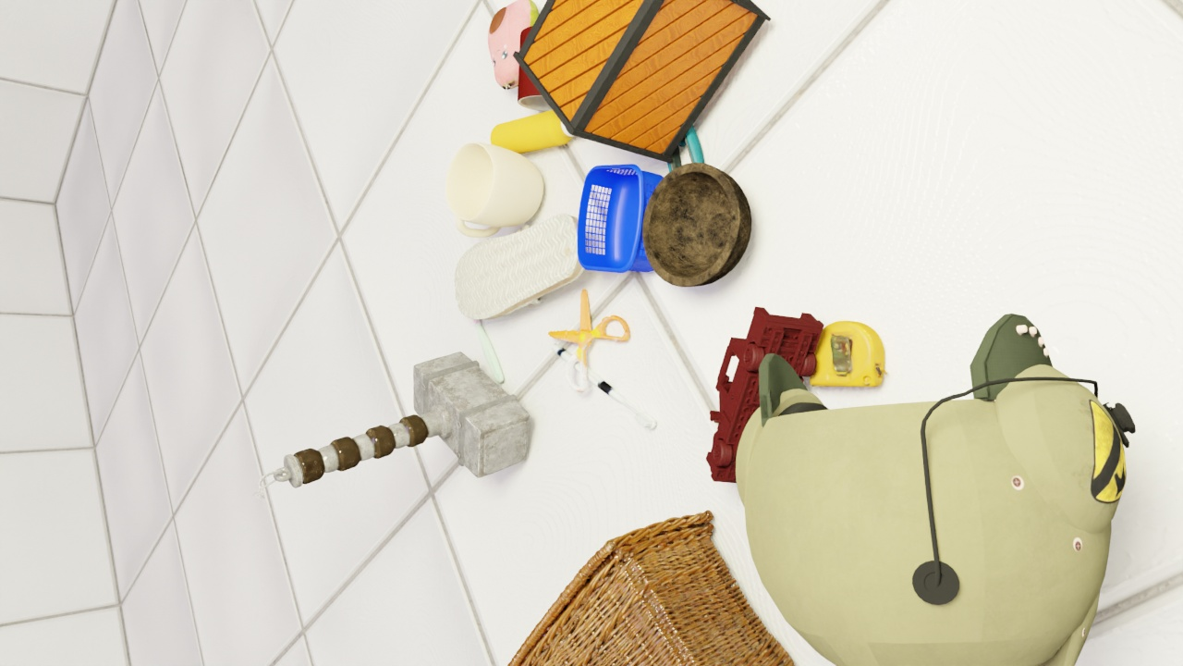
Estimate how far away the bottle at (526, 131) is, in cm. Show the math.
Edge pixels: (491, 144), (562, 126)
Real size across the view ≈ 9.0 cm
Size in the image = sqrt((562 - 491)^2 + (144 - 126)^2) = 73 px
Focal length ≈ 850 px
Distance = focal length * real size / size in the image = 850 * 9.0 / 73 = 104.8 cm
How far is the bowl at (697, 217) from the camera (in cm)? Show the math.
Edge pixels: (697, 162), (697, 286)
Real size across the view ≈ 12.4 cm
Size in the image = 286 - 162 = 124 px
Distance = focal length * real size / size in the image = 850 * 12.4 / 124 = 85.0 cm
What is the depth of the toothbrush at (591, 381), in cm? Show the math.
Edge pixels: (556, 342), (652, 430)
Real size across the view ≈ 15.0 cm
Size in the image = sqrt((652 - 556)^2 + (430 - 342)^2) = 130 px
Distance = focal length * real size / size in the image = 850 * 15.0 / 130 = 98.1 cm
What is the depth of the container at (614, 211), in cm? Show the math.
Edge pixels: (619, 164), (619, 272)
Real size across the view ≈ 11.8 cm
Size in the image = 272 - 164 = 108 px
Distance = focal length * real size / size in the image = 850 * 11.8 / 108 = 92.9 cm
